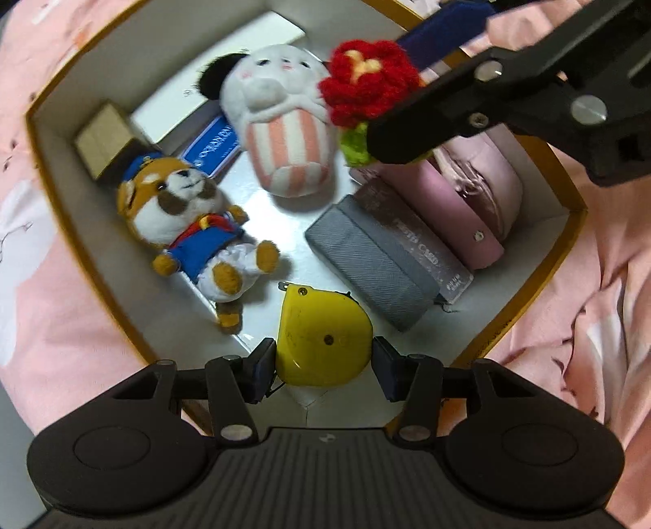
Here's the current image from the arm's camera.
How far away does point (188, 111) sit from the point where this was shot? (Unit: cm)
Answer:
Maybe 18.3 centimeters.
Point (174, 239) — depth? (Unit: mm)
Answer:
The camera is 170 millimeters from point (174, 239).
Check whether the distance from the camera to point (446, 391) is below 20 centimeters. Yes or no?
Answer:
Yes.
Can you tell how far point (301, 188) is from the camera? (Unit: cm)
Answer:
Close to 18.3 centimeters.
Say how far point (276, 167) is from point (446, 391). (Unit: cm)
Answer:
approx 14.9 centimeters
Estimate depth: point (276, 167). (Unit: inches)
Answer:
It's 6.8 inches away.
